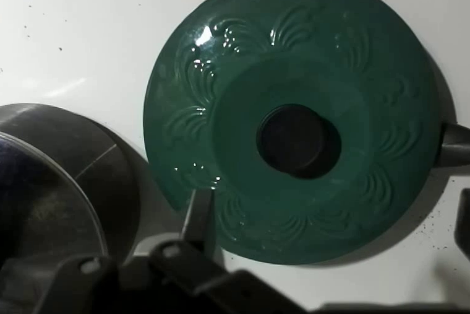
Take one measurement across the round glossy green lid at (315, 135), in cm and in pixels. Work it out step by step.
Actual span ~ 23.5 cm
Opposite edges: (180, 24), (405, 209)
Span in the image = sqrt((405 - 180)**2 + (209 - 24)**2) = 291 px
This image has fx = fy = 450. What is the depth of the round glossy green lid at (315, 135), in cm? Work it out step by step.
Distance from the camera = focal length * actual span / span in the image = 450 * 23.5 / 291 = 36.3 cm
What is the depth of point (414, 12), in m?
0.381
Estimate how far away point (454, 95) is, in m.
0.398
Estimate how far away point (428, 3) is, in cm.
37.8
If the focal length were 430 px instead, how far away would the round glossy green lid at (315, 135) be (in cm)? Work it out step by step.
Distance from the camera = focal length * actual span / span in the image = 430 * 23.5 / 291 = 34.7 cm
